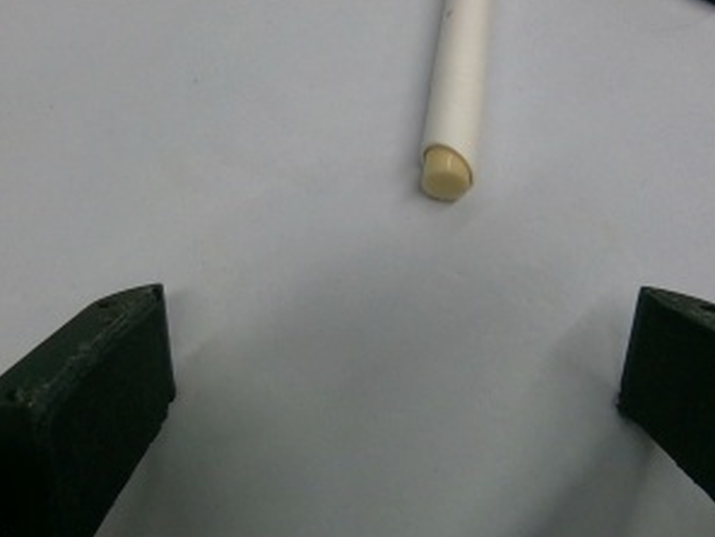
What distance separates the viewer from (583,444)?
100 mm

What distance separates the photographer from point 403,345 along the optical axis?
0.107m

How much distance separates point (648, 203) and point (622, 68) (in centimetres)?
4.4

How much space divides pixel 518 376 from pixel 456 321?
0.65 inches

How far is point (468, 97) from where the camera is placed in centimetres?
12.7

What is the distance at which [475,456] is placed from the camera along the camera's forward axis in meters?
0.099

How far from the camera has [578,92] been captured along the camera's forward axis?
139 millimetres

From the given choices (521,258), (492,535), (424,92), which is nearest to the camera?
(492,535)

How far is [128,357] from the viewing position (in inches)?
2.87

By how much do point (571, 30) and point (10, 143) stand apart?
0.501 feet

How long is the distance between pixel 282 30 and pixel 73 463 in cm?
12.6

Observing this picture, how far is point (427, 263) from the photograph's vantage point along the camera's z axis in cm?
11.6

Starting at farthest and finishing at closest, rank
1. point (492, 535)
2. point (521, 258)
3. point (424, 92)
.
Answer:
point (424, 92) → point (521, 258) → point (492, 535)

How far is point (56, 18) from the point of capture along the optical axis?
5.81 inches

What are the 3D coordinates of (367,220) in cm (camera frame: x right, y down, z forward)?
(0.2, -1.1, 12.0)

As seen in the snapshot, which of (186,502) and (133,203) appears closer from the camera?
(186,502)

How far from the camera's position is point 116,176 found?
0.407 ft

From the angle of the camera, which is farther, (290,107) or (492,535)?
(290,107)

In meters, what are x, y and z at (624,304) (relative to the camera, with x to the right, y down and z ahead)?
(0.058, 0.008, 0.113)

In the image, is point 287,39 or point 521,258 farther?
point 287,39

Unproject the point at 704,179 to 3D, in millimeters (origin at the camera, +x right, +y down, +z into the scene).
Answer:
(84, -22, 127)

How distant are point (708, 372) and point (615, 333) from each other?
0.037 m

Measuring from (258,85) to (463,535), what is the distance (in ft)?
0.377
